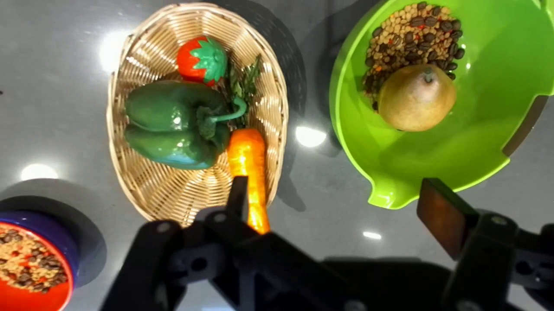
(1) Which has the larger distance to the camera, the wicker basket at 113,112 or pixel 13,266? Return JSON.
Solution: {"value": "pixel 13,266"}
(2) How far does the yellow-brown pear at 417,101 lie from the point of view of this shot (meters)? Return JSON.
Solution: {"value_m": 0.266}
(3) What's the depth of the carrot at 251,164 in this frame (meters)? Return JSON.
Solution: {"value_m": 0.298}
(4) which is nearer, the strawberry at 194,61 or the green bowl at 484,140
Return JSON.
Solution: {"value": "strawberry"}
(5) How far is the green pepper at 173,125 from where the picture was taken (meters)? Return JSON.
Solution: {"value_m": 0.252}
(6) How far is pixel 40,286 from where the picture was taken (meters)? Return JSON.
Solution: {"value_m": 0.392}
